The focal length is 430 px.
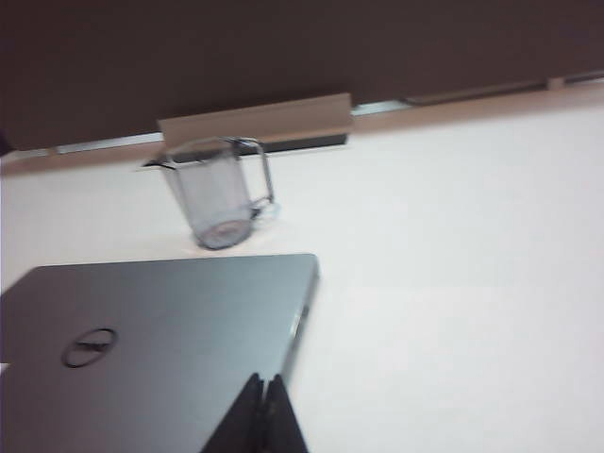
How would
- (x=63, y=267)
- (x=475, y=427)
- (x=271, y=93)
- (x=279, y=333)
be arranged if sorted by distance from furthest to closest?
(x=271, y=93)
(x=63, y=267)
(x=279, y=333)
(x=475, y=427)

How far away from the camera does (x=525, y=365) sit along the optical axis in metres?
0.268

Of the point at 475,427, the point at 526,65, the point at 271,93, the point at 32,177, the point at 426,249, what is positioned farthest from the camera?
the point at 32,177

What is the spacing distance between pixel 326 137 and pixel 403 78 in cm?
15.8

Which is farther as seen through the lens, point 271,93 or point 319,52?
point 271,93

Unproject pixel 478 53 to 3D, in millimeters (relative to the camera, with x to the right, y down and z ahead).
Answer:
(263, -264, 662)

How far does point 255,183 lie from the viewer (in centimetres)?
60.1

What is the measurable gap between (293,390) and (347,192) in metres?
0.284

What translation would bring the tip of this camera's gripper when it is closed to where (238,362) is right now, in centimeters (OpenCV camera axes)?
(-3.8, 5.6, 19.6)

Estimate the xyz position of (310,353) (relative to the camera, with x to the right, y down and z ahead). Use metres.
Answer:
(0.002, 0.093, 0.312)

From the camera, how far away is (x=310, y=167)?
0.608 meters

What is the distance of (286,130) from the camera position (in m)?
0.759

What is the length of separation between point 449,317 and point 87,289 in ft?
1.071

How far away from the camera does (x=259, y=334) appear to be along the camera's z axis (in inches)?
12.22

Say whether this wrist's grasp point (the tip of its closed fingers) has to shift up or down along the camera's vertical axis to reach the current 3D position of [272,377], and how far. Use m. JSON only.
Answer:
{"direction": "down", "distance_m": 0.061}

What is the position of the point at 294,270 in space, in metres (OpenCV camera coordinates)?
(-0.011, 0.039, 0.369)

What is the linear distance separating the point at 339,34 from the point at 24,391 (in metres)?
0.617

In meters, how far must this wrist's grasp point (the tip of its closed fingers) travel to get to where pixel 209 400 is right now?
0.195

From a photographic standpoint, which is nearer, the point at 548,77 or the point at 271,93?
the point at 548,77

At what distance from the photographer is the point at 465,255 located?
0.372m

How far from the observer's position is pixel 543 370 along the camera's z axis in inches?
10.33

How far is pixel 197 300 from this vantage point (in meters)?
0.360

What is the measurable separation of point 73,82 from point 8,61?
13.0 centimetres

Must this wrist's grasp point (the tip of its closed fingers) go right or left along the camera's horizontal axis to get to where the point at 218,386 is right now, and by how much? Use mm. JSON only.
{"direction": "left", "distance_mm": 48}

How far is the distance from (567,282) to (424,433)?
0.547 ft

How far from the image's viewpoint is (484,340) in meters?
0.291

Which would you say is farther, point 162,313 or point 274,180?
point 274,180
